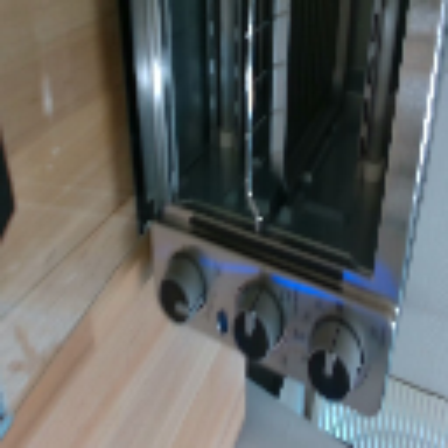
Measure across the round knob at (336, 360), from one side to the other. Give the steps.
Physical span ~ 3.4 cm
Edge pixels: (309, 360), (362, 360)
Apparent span = 362 - 309 = 53 px
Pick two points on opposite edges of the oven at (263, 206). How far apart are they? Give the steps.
Physical span ~ 20.6 cm
Edge pixels: (138, 206), (418, 206)
Apparent span = 418 - 138 = 280 px
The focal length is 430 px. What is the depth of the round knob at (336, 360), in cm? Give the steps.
Depth = focal length * physical span / apparent span = 430 * 3.4 / 53 = 27.6 cm
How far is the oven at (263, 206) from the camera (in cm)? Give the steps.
Depth = focal length * physical span / apparent span = 430 * 20.6 / 280 = 31.6 cm
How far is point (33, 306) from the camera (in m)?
0.282
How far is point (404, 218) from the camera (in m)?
0.274
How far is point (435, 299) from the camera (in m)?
0.822
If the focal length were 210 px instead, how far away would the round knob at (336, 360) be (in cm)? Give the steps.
Depth = focal length * physical span / apparent span = 210 * 3.4 / 53 = 13.5 cm
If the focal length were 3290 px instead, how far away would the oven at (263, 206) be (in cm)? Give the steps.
Depth = focal length * physical span / apparent span = 3290 * 20.6 / 280 = 242.1 cm
